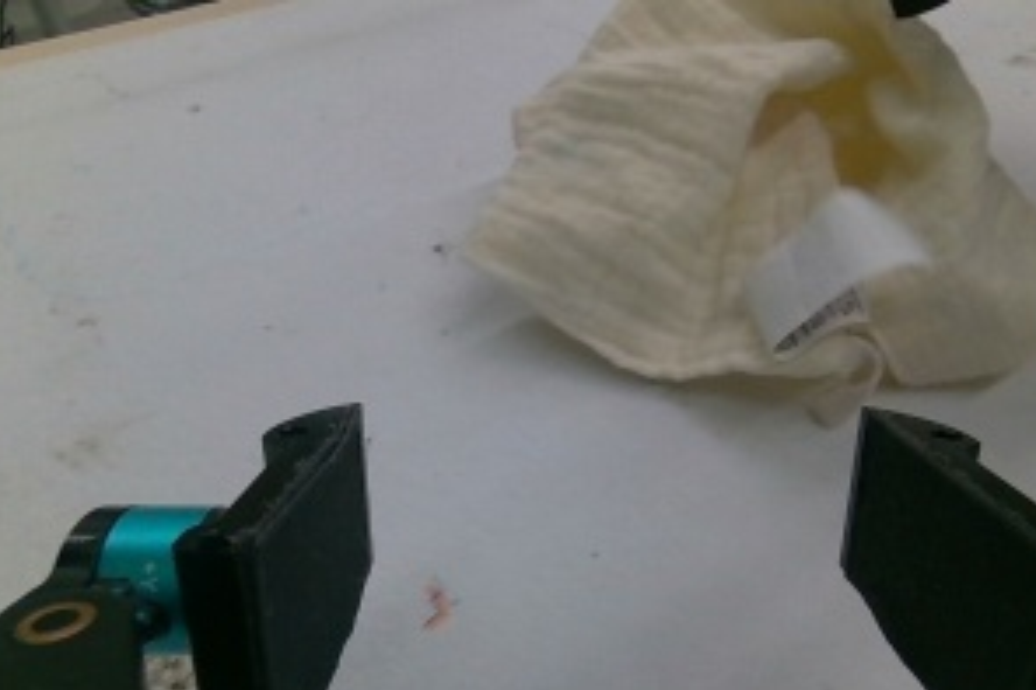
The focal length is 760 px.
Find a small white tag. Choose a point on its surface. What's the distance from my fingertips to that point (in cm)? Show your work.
Where the fingertips would meet: pixel (600, 470), depth ≈ 11.4 cm
Small white tag: pixel (852, 243), depth ≈ 20.4 cm
Ahead = object depth − fingertip depth = 20.4 − 11.4 = 9.0 cm
Right of the fingertips ≈ 7.5 cm
Down from the fingertips ≈ -5.5 cm
Total distance = √(ahead² + right² + down²) = √(9.0² + 7.5² + (-5.5)²) = 12.9 cm
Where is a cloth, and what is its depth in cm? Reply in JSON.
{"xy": [733, 110], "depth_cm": 21.2}
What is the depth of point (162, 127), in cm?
32.1
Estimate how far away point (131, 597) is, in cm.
7.2
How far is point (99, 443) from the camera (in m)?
0.20
